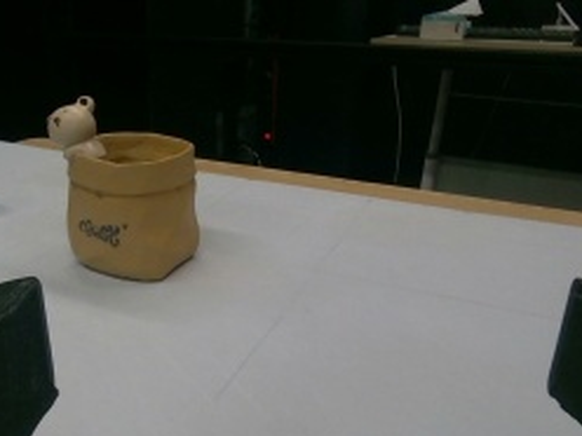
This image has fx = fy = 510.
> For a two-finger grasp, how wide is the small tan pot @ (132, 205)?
around 76 mm
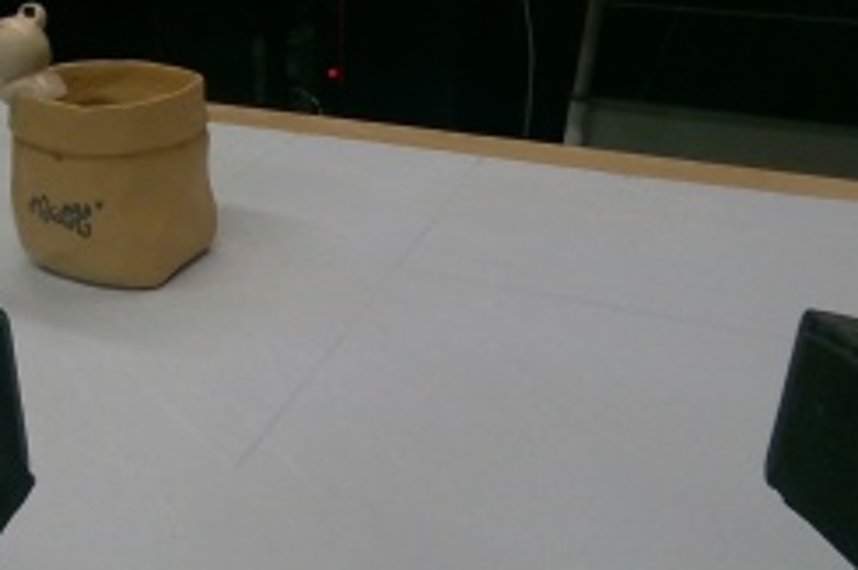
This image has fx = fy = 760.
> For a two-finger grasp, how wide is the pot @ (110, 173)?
around 78 mm
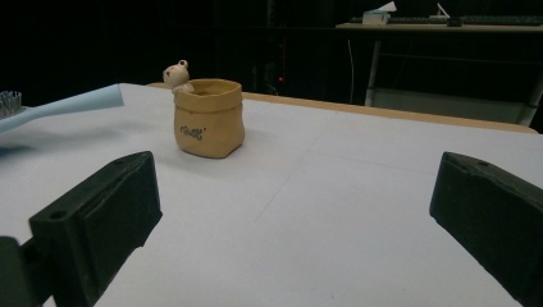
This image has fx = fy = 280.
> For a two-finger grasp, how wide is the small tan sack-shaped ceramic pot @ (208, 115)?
around 76 mm
